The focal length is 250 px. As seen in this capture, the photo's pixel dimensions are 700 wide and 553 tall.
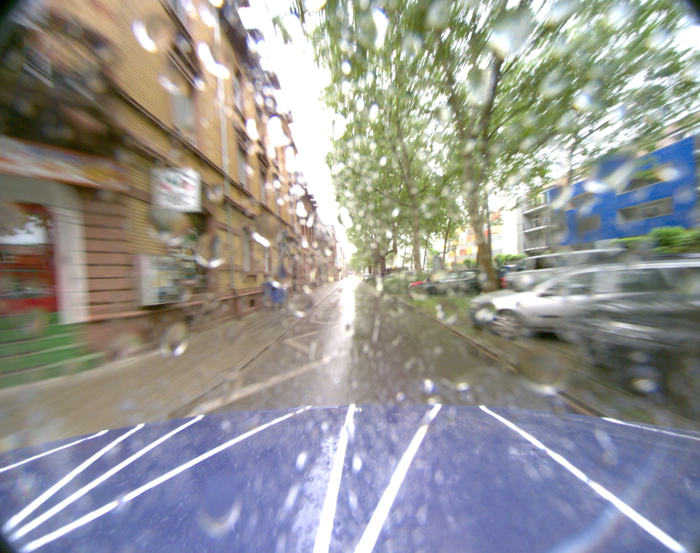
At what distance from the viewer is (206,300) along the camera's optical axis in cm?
745

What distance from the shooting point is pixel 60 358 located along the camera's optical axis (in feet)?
13.4

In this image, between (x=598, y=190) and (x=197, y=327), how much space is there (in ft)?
121

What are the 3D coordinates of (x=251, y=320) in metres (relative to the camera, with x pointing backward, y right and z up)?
(-9.62, -3.71, -1.66)

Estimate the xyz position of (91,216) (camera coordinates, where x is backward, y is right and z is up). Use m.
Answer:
(-4.52, -4.54, 1.05)

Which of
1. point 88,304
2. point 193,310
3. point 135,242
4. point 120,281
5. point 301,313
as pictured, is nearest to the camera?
point 88,304

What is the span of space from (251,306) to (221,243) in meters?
3.55

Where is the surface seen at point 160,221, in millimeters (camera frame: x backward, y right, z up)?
(-5834, -4312, 1259)

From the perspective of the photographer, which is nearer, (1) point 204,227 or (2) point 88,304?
(2) point 88,304

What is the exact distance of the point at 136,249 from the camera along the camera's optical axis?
17.0ft

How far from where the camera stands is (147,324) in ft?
17.3

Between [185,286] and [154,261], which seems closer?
[154,261]

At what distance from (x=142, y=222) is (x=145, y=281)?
4.39ft

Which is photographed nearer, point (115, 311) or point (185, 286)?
point (115, 311)

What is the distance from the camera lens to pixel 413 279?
11881mm

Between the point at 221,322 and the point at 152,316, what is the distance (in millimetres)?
2825

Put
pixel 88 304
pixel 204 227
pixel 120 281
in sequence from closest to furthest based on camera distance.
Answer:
1. pixel 88 304
2. pixel 120 281
3. pixel 204 227

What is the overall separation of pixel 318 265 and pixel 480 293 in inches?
1112

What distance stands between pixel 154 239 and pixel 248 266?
554cm

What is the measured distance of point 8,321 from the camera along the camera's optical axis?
451 cm

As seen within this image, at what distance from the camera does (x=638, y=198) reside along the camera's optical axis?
23775 millimetres

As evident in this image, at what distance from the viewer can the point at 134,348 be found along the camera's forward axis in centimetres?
485

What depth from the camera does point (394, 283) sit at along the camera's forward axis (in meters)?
16.8
